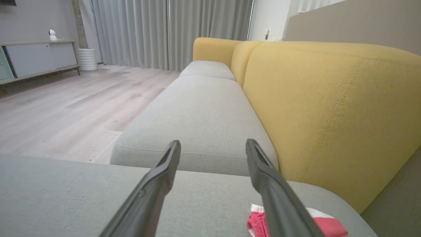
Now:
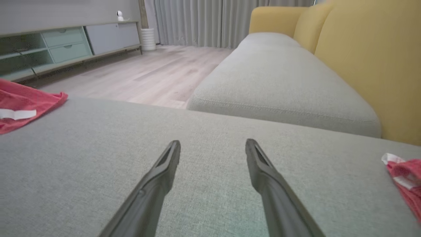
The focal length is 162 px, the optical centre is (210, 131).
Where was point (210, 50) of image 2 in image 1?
[157, 73]
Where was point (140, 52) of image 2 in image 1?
[77, 73]
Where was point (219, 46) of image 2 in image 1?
[167, 69]
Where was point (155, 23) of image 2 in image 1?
[96, 43]
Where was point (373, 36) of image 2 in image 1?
[273, 83]
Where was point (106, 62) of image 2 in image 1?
[33, 84]
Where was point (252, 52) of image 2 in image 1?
[186, 87]
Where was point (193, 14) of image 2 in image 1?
[138, 36]
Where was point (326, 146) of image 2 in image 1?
[210, 201]
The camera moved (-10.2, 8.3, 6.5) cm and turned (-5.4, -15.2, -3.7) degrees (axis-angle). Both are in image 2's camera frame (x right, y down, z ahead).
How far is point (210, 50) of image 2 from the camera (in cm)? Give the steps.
Match in image 1: (157, 73)
Lens distortion: small
Corrected for the turn = (157, 73) rotated by (5.4, 15.2, 3.7) degrees = (205, 56)
Parallax in y = 56 - 50 = 6 px, too small to triangulate
Depth ≈ 303.6 cm
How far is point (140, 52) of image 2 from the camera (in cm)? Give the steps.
Match in image 1: (77, 73)
Lens distortion: small
Corrected for the turn = (77, 73) rotated by (5.4, 15.2, 3.7) degrees = (138, 59)
Parallax in y = 59 - 52 = 7 px, too small to triangulate
Depth ≈ 290.9 cm
